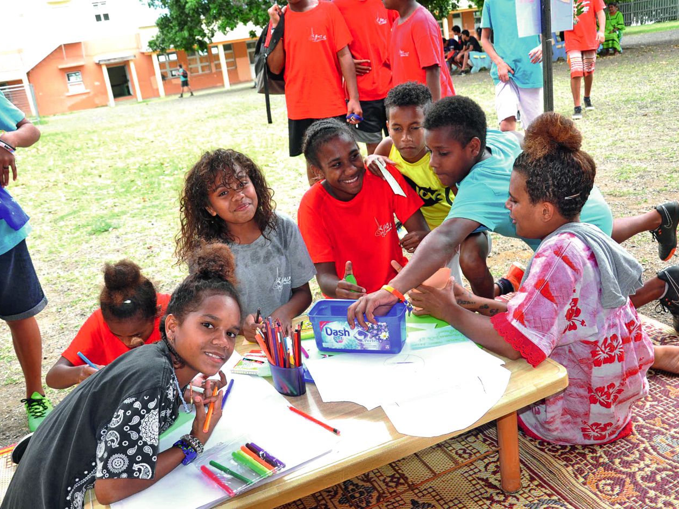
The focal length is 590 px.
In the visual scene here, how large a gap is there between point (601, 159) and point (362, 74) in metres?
2.90

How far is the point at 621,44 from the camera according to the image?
16.3 meters

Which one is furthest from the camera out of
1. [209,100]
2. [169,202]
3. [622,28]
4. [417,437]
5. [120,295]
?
[209,100]

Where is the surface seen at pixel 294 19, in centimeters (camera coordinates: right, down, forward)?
(-31, -162, 409)

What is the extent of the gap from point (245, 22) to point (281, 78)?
22.0 metres

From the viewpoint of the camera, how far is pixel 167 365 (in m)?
1.49

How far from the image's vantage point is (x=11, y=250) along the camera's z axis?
263 cm

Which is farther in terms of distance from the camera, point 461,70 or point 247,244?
point 461,70

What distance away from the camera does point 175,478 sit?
1.37 m

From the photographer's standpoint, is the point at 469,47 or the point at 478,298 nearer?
the point at 478,298

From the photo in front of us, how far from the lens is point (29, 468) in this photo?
152 cm

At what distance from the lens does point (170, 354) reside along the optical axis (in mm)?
1645

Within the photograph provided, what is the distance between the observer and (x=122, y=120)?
17.5 m

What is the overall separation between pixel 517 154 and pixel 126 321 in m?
1.88

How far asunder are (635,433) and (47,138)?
49.0ft

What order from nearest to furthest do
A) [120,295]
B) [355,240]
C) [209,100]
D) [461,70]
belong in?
[120,295] → [355,240] → [461,70] → [209,100]

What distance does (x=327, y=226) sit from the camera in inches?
111

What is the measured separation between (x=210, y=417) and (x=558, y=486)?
117 centimetres

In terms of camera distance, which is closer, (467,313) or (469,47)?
(467,313)

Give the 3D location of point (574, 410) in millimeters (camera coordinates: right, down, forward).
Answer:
(789, 524, 1981)

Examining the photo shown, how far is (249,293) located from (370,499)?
0.95 m

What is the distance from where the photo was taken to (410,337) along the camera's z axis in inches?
73.4

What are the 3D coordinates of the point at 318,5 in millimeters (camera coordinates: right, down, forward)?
(-145, -1716, 4096)
